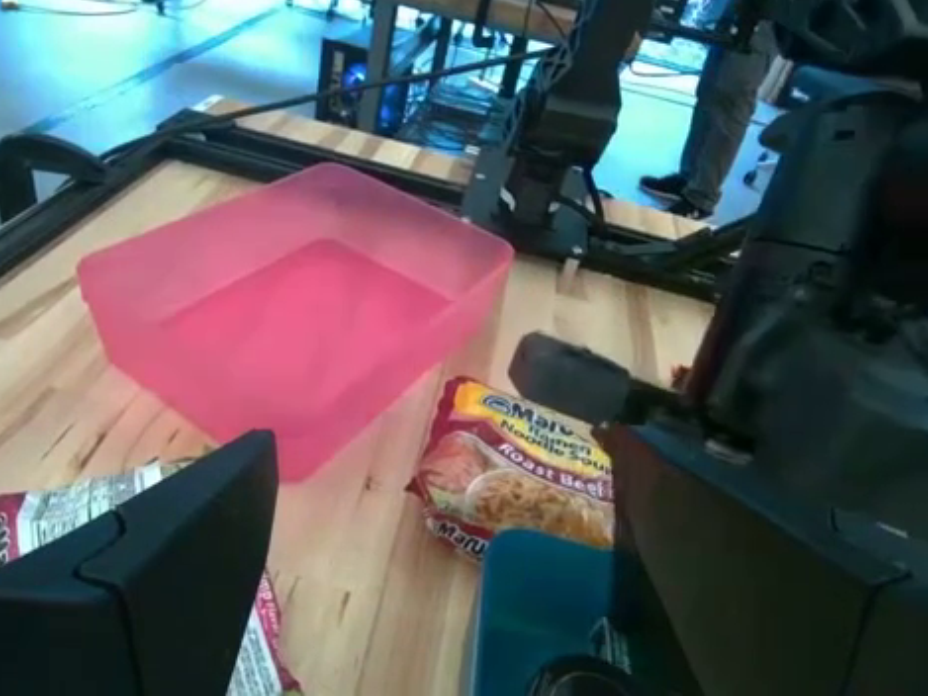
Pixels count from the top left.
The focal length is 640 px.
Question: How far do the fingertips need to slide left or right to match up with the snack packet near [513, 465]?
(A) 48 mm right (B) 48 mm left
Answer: (A) 48 mm right

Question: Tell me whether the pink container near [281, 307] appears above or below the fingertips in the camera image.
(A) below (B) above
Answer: (B) above

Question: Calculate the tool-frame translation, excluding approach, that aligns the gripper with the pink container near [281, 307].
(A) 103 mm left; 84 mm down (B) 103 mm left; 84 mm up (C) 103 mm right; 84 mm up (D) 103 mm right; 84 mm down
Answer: (A) 103 mm left; 84 mm down

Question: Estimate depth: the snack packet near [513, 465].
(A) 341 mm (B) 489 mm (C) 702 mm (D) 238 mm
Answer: (A) 341 mm

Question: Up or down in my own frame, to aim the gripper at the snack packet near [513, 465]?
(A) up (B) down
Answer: (B) down

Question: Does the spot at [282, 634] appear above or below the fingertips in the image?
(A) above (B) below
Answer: (B) below

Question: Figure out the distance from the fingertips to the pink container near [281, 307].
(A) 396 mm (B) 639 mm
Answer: (A) 396 mm

